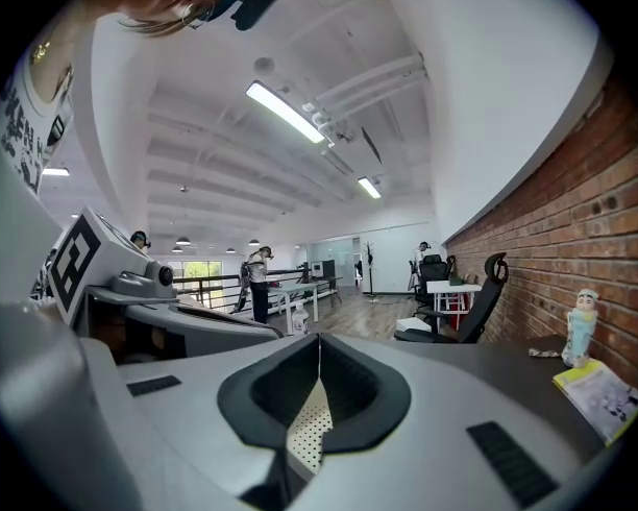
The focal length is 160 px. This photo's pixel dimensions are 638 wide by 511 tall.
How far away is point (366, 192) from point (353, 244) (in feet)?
5.902

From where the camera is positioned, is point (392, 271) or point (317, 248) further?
point (317, 248)

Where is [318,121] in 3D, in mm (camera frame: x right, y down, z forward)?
(-8, -1598, 1547)

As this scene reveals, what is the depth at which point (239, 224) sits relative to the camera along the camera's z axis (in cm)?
576.5

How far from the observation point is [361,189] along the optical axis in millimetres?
4743

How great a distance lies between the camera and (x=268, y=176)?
400.7cm

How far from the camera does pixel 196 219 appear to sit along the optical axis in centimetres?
494.5

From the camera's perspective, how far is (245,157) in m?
3.026

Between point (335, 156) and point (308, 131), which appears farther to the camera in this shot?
point (335, 156)

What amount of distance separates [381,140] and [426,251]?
3.178m

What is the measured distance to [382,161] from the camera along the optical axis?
2.967 m

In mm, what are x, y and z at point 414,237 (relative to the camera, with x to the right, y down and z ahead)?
(2773, -535, 4156)

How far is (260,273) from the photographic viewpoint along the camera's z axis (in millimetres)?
2502

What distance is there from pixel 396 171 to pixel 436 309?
123.66 inches

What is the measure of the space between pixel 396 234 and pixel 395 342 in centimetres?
448.9

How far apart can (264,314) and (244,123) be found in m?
3.271

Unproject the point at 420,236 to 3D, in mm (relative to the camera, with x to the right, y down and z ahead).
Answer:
(2923, -559, 4055)

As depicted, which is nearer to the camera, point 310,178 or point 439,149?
point 439,149

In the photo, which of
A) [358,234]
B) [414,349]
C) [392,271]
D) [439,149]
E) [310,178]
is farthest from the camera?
[358,234]

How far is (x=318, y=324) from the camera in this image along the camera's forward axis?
2864mm

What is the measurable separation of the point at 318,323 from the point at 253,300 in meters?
1.285

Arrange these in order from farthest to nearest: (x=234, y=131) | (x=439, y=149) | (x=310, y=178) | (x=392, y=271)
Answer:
(x=392, y=271), (x=310, y=178), (x=234, y=131), (x=439, y=149)

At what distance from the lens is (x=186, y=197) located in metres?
3.950
